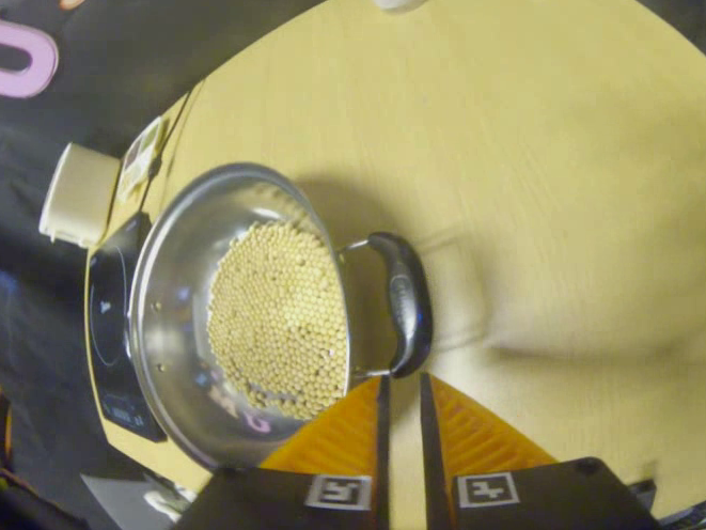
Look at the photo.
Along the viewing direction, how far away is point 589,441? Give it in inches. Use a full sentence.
From the lens, point 589,441 is about 6.0 inches away.
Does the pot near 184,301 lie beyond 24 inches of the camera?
no
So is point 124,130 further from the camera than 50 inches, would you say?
no
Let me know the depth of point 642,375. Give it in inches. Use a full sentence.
The depth at point 642,375 is 5.7 inches.
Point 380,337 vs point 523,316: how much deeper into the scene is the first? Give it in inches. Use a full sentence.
The depth gap between point 523,316 and the farther point 380,337 is 1.9 inches.
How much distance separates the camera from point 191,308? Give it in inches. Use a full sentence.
Point 191,308 has a depth from the camera of 13.4 inches.
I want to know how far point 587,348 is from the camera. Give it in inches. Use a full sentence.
In camera coordinates, point 587,348 has a depth of 6.6 inches.
